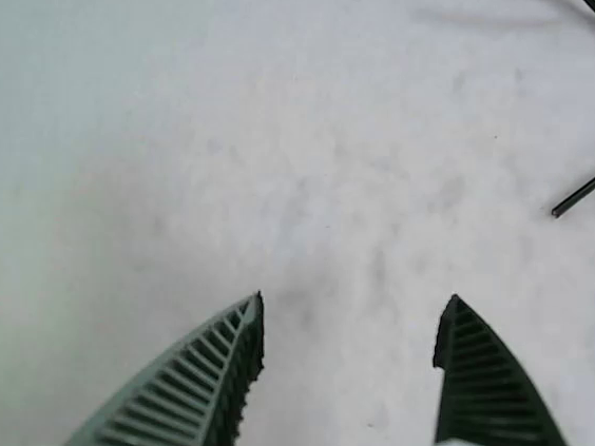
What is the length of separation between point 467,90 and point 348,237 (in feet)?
0.23

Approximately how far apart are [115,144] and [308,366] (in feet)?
0.38

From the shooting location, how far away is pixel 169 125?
0.19 m

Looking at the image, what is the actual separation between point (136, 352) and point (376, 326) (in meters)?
0.08

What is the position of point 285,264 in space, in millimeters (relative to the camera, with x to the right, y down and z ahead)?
(-4, 15, 170)

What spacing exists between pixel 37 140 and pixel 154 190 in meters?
0.06

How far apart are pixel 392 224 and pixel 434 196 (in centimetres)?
1.7

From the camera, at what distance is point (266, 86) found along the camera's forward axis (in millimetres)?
190

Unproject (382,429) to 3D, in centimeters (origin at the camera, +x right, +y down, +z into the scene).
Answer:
(2.6, 6.5, 15.3)

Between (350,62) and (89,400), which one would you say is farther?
(350,62)

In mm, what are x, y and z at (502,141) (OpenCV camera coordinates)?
(73, -29, 173)

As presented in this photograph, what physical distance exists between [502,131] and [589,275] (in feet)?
0.18

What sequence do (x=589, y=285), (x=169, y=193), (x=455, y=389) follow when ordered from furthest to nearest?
(x=169, y=193) → (x=589, y=285) → (x=455, y=389)

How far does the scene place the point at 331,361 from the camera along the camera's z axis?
160 mm

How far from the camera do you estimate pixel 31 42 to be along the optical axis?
0.684 ft

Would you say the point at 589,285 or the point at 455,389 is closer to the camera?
the point at 455,389

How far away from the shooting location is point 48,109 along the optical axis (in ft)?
0.65

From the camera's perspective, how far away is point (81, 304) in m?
0.17

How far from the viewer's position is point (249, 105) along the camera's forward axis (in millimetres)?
188

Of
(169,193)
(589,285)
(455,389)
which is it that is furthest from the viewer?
(169,193)

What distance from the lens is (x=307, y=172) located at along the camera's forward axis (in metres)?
0.18

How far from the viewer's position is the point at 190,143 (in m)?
0.19

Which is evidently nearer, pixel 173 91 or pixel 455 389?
pixel 455 389
